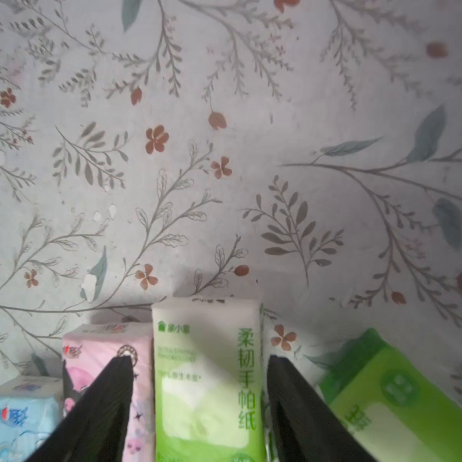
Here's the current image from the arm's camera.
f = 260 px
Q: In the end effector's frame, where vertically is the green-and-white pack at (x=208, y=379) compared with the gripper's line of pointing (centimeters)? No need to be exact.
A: 2 centimetres down
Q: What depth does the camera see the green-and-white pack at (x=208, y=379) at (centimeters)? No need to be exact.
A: around 12 centimetres
